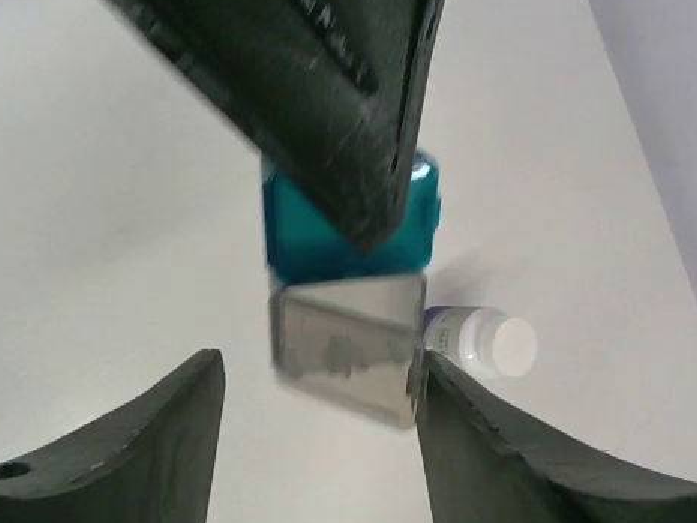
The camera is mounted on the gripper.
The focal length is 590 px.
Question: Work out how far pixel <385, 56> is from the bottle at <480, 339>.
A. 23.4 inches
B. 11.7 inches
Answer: B

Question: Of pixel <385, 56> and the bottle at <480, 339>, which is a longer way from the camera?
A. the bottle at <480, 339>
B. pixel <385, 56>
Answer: A

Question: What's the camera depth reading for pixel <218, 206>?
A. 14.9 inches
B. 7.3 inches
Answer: A

